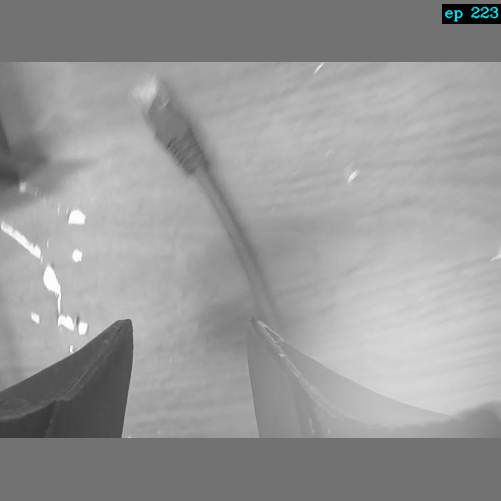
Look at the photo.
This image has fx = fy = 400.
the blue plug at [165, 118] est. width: 1.5 cm
